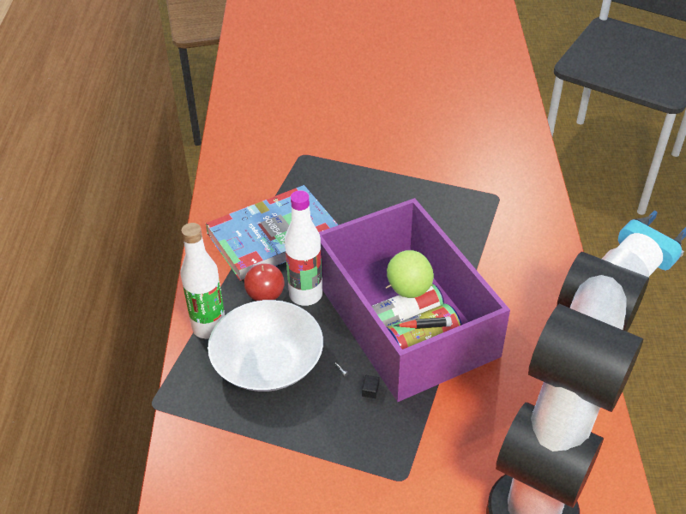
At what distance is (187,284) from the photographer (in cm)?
142.9

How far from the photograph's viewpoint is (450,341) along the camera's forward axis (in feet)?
4.516

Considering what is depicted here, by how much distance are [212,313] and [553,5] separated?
3.165 m

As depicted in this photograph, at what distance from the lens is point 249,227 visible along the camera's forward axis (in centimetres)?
167.0

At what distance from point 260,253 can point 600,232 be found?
5.794 ft

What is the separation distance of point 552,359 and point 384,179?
0.820 metres

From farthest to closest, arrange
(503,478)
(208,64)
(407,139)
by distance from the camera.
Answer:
(208,64)
(407,139)
(503,478)

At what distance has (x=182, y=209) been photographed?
2802 millimetres

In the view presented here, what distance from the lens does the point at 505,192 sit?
5.832 ft

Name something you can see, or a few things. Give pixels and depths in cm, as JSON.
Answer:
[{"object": "block", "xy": [370, 386], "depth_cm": 141.9}, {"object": "book", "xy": [261, 231], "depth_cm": 166.2}]

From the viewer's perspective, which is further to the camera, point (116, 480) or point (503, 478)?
point (116, 480)

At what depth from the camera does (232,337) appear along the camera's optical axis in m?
1.493

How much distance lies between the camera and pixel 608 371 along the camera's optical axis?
103.0cm

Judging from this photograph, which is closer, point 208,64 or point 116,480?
point 116,480

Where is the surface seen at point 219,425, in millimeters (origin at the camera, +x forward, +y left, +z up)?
(1394, 195, -266)

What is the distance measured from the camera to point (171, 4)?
3.260m

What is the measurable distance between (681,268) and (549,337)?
81.05 inches

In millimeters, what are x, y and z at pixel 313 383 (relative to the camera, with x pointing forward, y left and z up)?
(1450, 48, -207)
